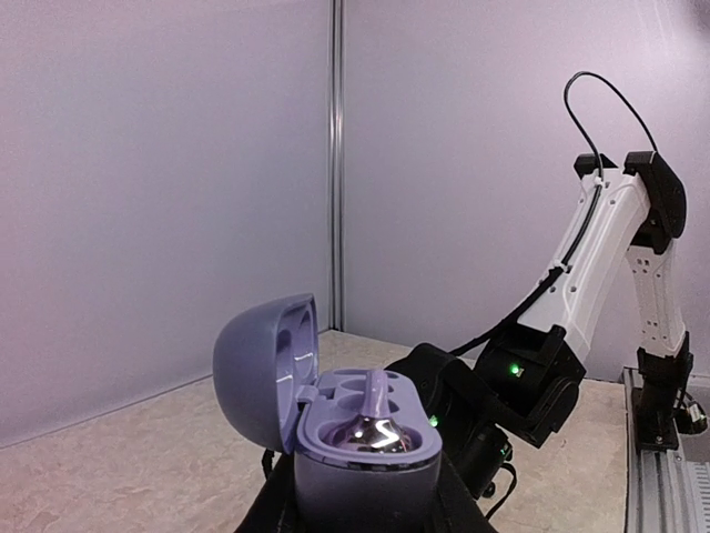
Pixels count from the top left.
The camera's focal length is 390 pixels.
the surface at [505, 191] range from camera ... 30.8 in
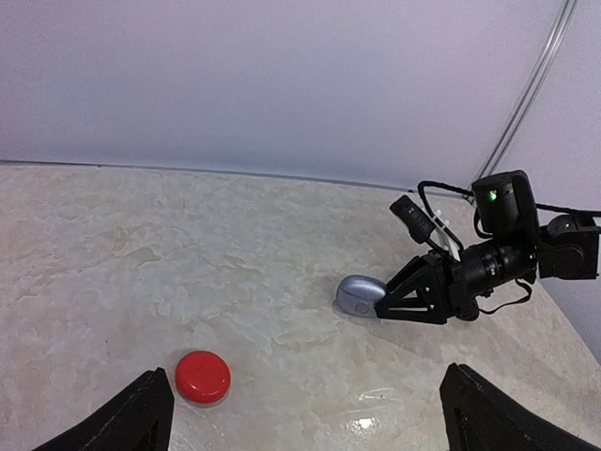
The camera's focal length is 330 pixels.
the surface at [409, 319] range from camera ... 13.8 in
